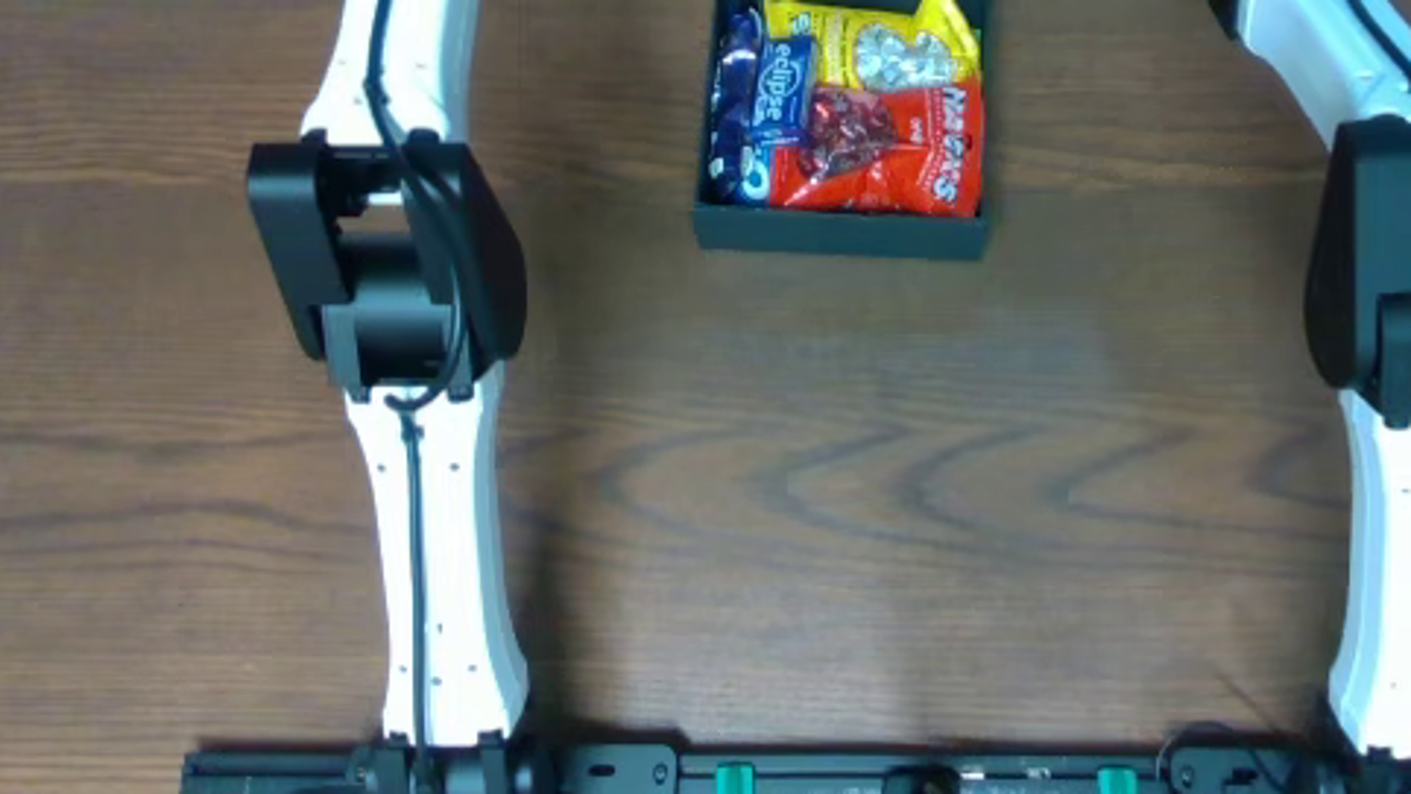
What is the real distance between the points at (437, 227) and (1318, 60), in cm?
42.8
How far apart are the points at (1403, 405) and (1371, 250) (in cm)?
7.6
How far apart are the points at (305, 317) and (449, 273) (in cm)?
7.4
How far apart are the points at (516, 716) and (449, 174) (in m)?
0.308
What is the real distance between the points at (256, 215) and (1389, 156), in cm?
48.3
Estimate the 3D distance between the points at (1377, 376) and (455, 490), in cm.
43.2
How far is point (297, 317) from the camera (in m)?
0.602
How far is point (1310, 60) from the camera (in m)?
0.678
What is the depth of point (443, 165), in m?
0.567
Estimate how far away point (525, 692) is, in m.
0.723
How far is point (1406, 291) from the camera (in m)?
0.584
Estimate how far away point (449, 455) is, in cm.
63.3
